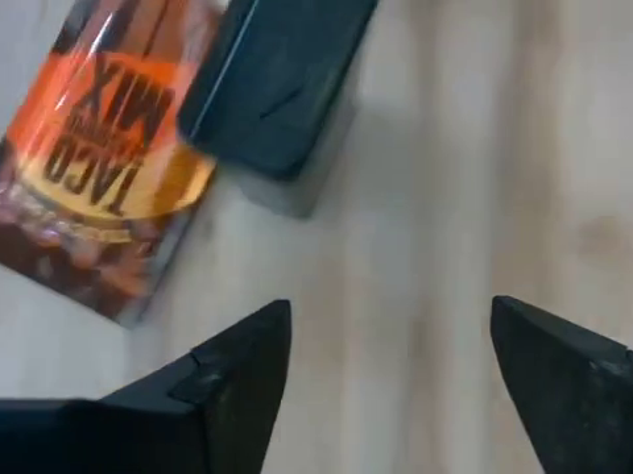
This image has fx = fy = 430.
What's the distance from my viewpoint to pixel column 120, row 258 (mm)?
It's 170 mm away.
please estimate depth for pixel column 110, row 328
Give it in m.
0.178 m from the camera.
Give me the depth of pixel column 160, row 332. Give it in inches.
That's 7.0 in.
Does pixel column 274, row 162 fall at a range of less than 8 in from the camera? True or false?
true
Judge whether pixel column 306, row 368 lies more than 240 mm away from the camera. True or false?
false
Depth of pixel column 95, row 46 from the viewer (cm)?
Depth: 16.6 cm.
